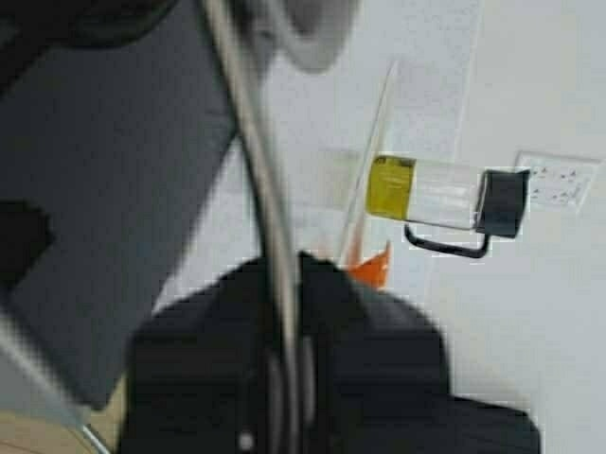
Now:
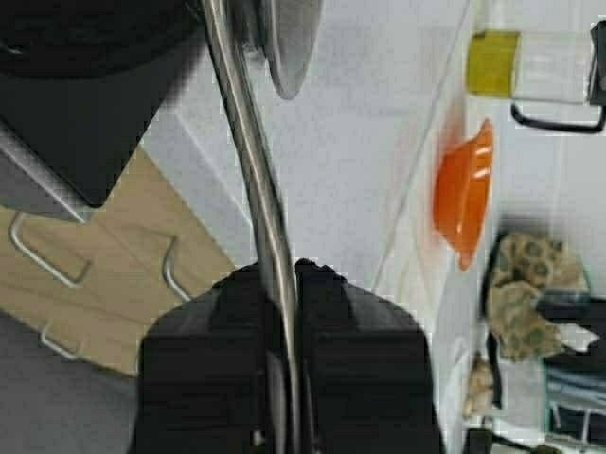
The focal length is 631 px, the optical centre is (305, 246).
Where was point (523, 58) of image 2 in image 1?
[419, 185]
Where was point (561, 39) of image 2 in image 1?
[451, 171]
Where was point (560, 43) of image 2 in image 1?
[451, 175]
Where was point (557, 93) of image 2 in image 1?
[447, 219]
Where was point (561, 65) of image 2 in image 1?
[452, 195]
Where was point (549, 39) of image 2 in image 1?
[441, 170]
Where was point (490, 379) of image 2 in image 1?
out of view
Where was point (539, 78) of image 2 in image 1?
[432, 204]
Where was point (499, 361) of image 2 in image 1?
out of view
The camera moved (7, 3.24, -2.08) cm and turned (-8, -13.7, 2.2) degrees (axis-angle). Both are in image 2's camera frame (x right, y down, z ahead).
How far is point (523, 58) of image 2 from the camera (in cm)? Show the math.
In image 1: (419, 185)
Lens distortion: small
Corrected for the turn = (419, 185) rotated by (8, 13.7, -2.2) degrees = (586, 78)
Parallax in x = 586 - 523 = 63 px
Pixels from centre = 586 - 305 = 281 px
Depth = (focal length * move right - pixels from centre * move ahead) / parallax = (631 * 7 - 281 * (-2.08)) / 63 = (4417 - (-584.48)) / 63 = 5001.48 / 63 = 79.4 cm
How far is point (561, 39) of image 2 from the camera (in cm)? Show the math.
In image 1: (451, 171)
Lens distortion: small
Corrected for the turn = (451, 171) rotated by (8, 13.7, -2.2) degrees = (625, 58)
Parallax in x = 625 - 561 = 64 px
Pixels from centre = 625 - 305 = 320 px
Depth = (focal length * move right - pixels from centre * move ahead) / parallax = (631 * 7 - 320 * (-2.08)) / 64 = (4417 - (-665.6)) / 64 = 5082.6 / 64 = 79.4 cm
